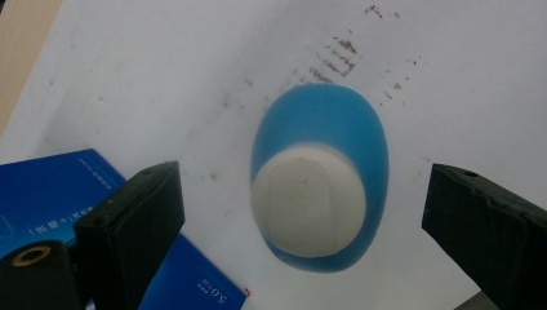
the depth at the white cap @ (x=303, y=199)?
About 6.9cm.
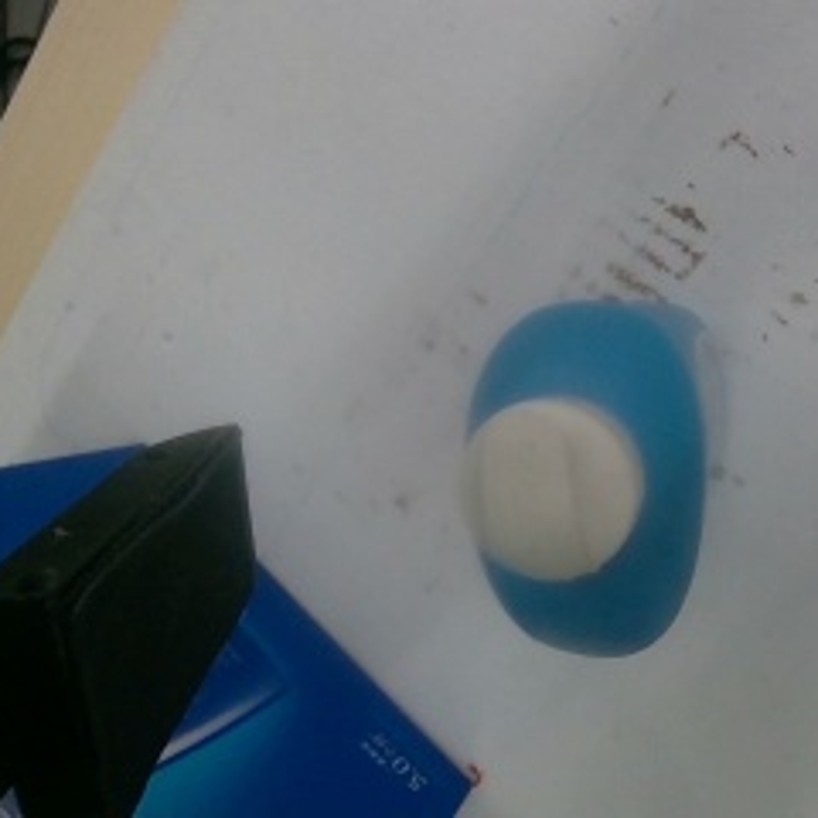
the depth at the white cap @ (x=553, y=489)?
About 12.3cm.
